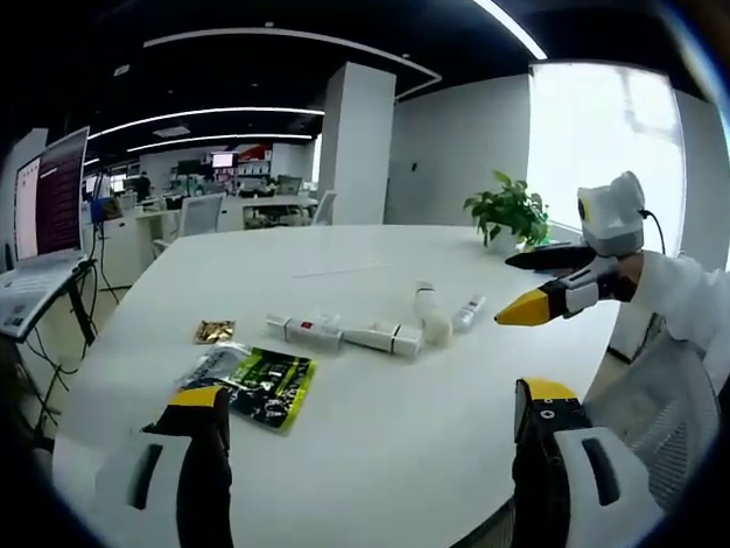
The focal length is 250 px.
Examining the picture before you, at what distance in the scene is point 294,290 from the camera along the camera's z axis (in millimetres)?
507

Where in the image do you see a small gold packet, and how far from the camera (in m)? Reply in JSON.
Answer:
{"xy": [213, 331], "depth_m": 0.335}

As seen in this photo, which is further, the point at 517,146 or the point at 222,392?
the point at 517,146

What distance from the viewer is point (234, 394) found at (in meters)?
0.231

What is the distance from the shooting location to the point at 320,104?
411.1 centimetres

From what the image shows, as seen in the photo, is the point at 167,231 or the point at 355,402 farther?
the point at 167,231

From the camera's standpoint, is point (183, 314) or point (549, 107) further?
point (549, 107)

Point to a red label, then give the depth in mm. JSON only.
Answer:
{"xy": [306, 324], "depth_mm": 342}

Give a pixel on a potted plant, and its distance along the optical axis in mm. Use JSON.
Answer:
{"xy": [506, 213], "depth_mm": 874}

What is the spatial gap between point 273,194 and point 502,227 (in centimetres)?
287.4

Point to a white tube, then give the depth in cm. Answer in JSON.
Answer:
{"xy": [385, 337], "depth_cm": 33.4}

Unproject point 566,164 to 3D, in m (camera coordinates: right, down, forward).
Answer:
(1.929, -1.051, 1.609)

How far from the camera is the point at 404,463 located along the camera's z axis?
0.179m

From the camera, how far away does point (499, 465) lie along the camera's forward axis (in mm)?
162

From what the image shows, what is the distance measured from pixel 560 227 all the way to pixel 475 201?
1559 mm

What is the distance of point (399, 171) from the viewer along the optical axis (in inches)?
147.89

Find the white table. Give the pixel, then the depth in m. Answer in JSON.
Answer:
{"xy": [380, 459], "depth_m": 0.183}

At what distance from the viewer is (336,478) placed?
161 millimetres

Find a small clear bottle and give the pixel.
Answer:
(469,314)

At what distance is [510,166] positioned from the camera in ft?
7.031

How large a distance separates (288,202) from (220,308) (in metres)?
2.162

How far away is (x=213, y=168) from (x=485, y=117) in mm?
4903

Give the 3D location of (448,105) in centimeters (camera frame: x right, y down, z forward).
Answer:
(114.2, -234.3, 270.8)
